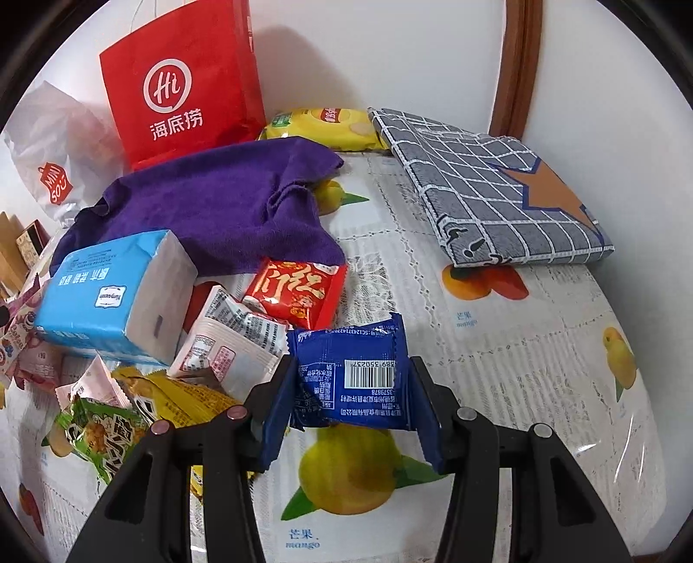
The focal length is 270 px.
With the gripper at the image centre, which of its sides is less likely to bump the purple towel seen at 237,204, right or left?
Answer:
Right.
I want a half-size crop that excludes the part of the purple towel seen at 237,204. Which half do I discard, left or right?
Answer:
Left.
